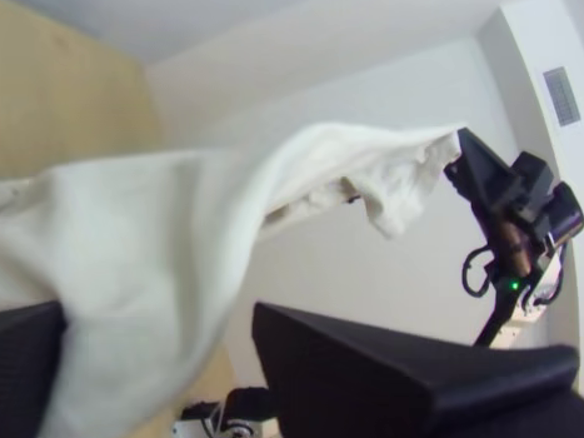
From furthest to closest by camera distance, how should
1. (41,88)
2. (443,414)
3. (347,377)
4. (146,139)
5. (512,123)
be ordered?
(512,123) > (146,139) > (41,88) > (347,377) > (443,414)

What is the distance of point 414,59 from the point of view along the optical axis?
2.015 m

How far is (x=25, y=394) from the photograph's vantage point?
0.070 m

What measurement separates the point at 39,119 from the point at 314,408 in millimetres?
520

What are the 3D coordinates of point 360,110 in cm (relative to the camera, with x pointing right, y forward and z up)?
(35.4, 205.7, 51.3)

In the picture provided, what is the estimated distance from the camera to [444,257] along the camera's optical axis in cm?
203.6

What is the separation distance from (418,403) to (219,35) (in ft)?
4.008

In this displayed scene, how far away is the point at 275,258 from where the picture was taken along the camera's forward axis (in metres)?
2.092

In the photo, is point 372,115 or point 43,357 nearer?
point 43,357

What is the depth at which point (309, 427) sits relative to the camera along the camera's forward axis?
8.3 cm

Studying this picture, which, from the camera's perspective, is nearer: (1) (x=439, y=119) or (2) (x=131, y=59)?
(2) (x=131, y=59)

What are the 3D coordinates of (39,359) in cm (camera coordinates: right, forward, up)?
(-5.2, 7.7, -3.1)

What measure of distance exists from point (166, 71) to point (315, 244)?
1.123 m

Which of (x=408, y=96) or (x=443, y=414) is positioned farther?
(x=408, y=96)

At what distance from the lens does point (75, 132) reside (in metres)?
0.541

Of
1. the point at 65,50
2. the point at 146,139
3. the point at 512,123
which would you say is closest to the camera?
the point at 65,50

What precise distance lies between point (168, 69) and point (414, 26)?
39.56 inches

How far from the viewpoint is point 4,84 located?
1.326 ft

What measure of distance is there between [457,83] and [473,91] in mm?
97

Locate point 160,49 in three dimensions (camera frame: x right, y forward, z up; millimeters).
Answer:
(-340, 1077, 467)

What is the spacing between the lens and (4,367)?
0.060 meters

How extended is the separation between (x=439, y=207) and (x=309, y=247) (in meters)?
0.666

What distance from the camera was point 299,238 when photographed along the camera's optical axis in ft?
6.802
